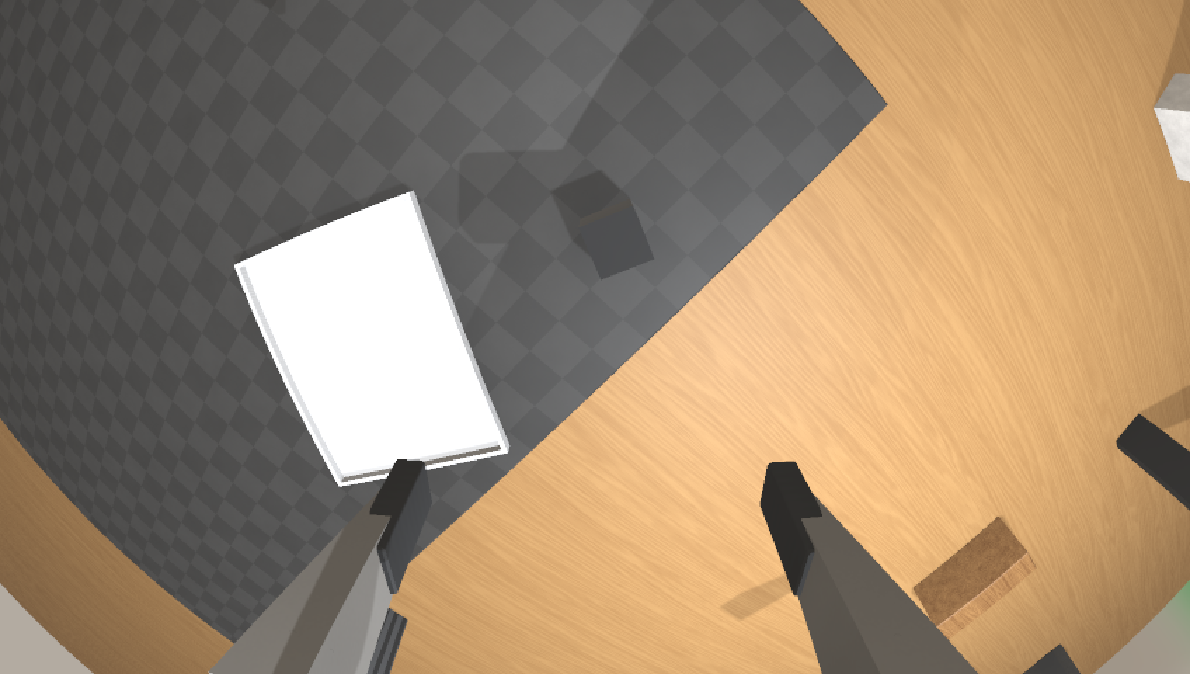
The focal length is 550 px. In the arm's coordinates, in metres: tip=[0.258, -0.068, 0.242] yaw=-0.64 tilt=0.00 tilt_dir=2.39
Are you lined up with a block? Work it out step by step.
Block: at (615, 239)
Where the gripper would land: (598, 238)
Gap right in the image ~ 0.011 m
Gap up in the image ~ 0.000 m
Image right, in the arm's axes = (cos(yaw), sin(yaw)) = (cos(-0.64), sin(-0.64)) = (0.802, -0.597)
Image up, in the arm's axes = (-sin(yaw), cos(yaw)) = (0.597, 0.802)
Move = gap right * image right + gap up * image up = 0.011 * (0.802, -0.597) + 0.000 * (0.597, 0.802) = (0.009, -0.007) m
New position = tip + move = (0.258, -0.068) + (0.009, -0.007) = (0.267, -0.075) m
Distance to move = sqrt(0.009**2 + (-0.007)**2) = 0.011 m
Lined up (within 0.02 m)? 0.011 < 0.02, so yes
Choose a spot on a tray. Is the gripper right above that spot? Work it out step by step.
Tray: at (372, 344)
Where the gripper would land: (598, 238)
Gap right in the image ~ -0.197 m
Gap up in the image ~ -0.098 m
Image right, in the arm's axes = (cos(yaw), sin(yaw)) = (cos(-0.64), sin(-0.64)) = (0.802, -0.597)
Image up, in the arm's axes = (-sin(yaw), cos(yaw)) = (0.597, 0.802)
Move = gap right * image right + gap up * image up = -0.197 * (0.802, -0.597) + (-0.098) * (0.597, 0.802) = (-0.217, 0.039) m
New position = tip + move = (0.258, -0.068) + (-0.217, 0.039) = (0.041, -0.029) m
Distance to move = sqrt((-0.217)**2 + 0.039**2) = 0.220 m
Lined up (within 0.02 m)? 0.220 >= 0.02, so no
